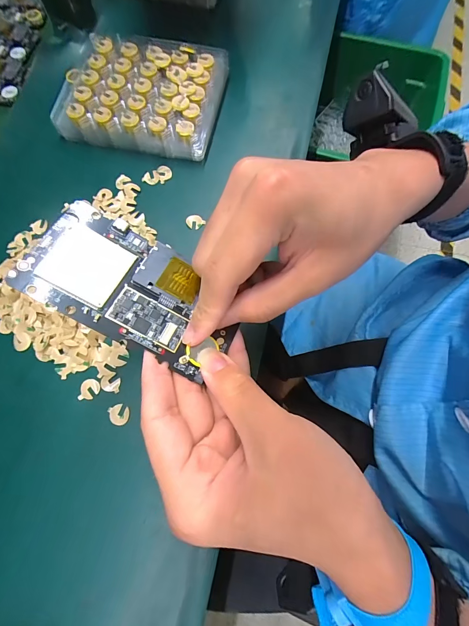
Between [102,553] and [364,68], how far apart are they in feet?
2.940

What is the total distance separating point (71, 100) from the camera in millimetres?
342

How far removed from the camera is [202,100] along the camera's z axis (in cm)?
34.7

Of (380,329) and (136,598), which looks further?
(380,329)

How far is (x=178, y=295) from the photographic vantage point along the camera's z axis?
189 millimetres

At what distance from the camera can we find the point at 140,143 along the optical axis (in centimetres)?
34.4

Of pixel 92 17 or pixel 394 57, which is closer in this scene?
pixel 92 17

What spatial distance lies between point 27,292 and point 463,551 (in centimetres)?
36.3

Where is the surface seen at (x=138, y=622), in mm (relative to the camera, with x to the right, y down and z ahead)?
(-72, 233, 232)

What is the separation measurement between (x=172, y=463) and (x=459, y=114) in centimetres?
33.2

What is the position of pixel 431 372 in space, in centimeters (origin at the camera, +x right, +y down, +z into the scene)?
(19.0, 5.8, 29.7)

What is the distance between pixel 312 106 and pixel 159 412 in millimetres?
425

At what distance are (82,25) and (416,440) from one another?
617 mm

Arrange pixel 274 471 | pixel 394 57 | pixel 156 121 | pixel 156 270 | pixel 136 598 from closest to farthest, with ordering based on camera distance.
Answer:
1. pixel 274 471
2. pixel 156 270
3. pixel 136 598
4. pixel 156 121
5. pixel 394 57

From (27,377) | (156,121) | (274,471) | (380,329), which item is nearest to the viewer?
(274,471)

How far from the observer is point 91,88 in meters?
0.352

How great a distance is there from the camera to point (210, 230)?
0.166m

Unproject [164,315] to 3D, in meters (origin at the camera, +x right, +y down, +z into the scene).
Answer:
(-0.042, 0.002, 0.185)

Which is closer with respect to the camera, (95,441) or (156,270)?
(156,270)

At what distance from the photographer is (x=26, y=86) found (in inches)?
15.18

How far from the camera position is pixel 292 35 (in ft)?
1.445

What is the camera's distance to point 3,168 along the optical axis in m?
0.363

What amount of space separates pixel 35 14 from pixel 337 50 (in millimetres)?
528
